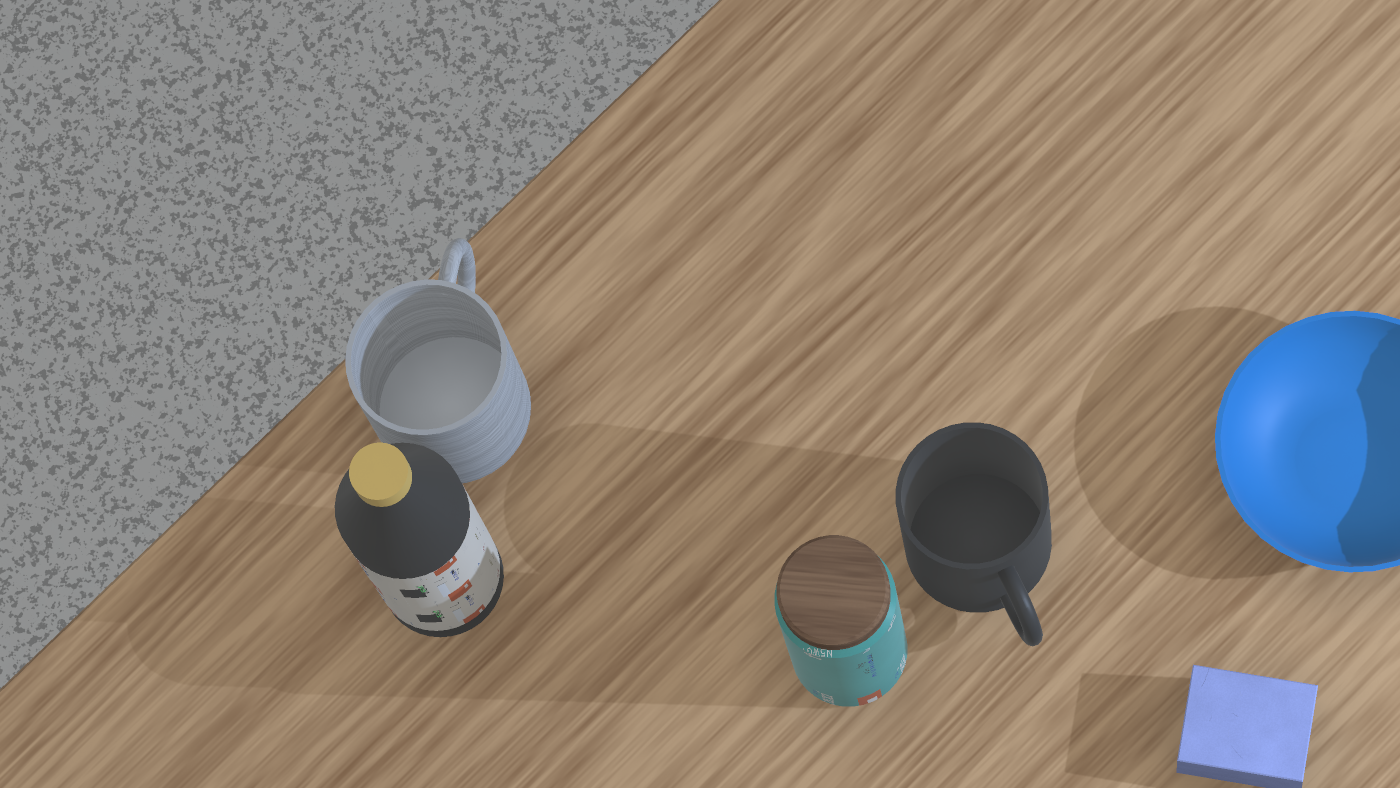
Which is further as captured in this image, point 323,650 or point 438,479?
point 323,650

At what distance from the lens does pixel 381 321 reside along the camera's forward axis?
2.349 m

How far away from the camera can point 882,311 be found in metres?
2.399

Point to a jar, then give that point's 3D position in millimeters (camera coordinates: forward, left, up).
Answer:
(841,620), at (2208, -72, -115)

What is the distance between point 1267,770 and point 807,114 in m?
0.457

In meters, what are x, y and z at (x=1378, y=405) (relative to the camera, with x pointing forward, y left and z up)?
(2.351, -0.368, -0.006)

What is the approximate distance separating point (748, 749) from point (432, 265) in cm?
92.1

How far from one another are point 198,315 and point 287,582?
829mm

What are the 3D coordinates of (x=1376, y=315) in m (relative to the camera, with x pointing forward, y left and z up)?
(2.329, -0.363, 0.042)

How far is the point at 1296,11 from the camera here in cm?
242.7

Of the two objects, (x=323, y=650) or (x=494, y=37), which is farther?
(x=494, y=37)

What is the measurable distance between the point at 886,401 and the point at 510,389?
0.691ft

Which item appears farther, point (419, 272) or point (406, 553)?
point (419, 272)

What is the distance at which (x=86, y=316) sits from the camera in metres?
3.195

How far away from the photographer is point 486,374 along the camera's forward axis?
2.406 meters

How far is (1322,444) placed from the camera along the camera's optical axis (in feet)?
7.703

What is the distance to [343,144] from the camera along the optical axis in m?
3.216

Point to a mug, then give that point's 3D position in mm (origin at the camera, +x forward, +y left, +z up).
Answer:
[977,521], at (2354, -151, -69)

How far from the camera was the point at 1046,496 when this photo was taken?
7.426ft
